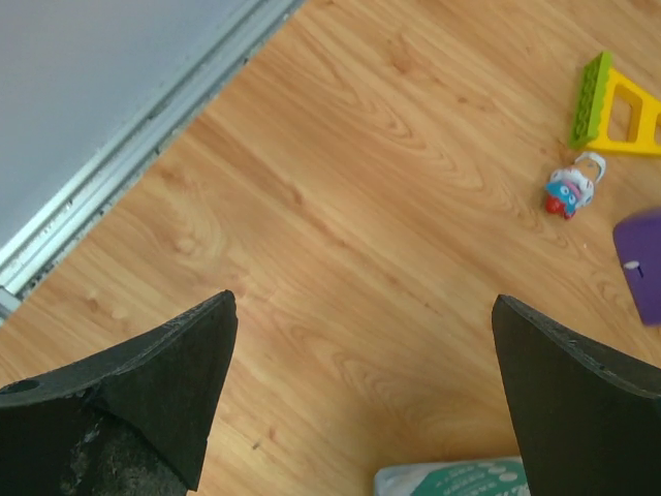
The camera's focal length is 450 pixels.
### Sideways move to line up with the yellow triangular toy, please.
24.6cm right.

### How much more must the gripper move forward for its fingers to be level with the yellow triangular toy?
34.1cm.

